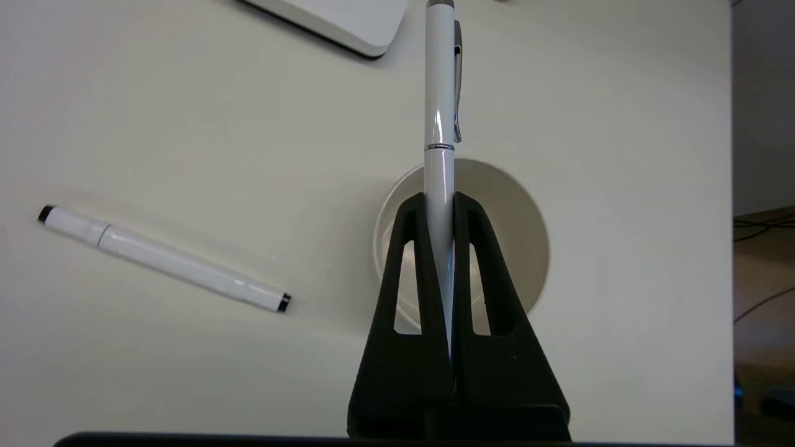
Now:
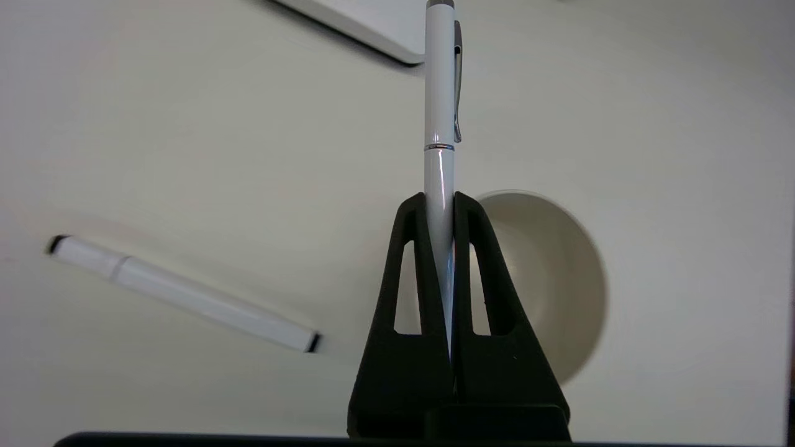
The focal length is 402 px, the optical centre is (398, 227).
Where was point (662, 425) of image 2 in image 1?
[619, 384]
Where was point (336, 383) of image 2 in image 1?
[307, 343]
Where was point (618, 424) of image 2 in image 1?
[578, 382]
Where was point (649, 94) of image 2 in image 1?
[596, 86]
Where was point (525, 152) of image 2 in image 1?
[482, 135]
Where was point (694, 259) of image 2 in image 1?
[643, 232]
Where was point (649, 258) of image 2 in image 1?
[601, 231]
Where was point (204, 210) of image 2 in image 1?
[184, 185]
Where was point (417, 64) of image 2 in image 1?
[379, 57]
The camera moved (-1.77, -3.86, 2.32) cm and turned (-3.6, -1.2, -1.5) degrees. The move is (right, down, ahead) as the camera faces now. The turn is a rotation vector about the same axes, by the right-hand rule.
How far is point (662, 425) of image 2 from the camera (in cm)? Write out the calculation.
In image 1: (619, 384)
Lens distortion: small
With the camera's turn undone = (619, 384) rotated by (3.6, 1.2, 1.5) degrees = (621, 363)
Shift in y = 363 - 425 = -62 px
Pixels from centre = 363 - 227 = 136 px
Depth = (focal length × move down - pixels from centre × move ahead) / shift = (402 × (-3.86) - 136 × 2.32) / (-62) = (-1551.72 - 315.52) / (-62) = -1867.24 / (-62) = 30.1 cm
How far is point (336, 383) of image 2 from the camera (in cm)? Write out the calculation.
In image 1: (307, 343)
Lens distortion: small
With the camera's turn undone = (307, 343) rotated by (3.6, 1.2, 1.5) degrees = (315, 313)
Shift in y = 313 - 383 = -70 px
Pixels from centre = 313 - 227 = 86 px
Depth = (focal length × move down - pixels from centre × move ahead) / shift = (402 × (-3.86) - 86 × 2.32) / (-70) = (-1551.72 - 199.52) / (-70) = -1751.24 / (-70) = 25.0 cm
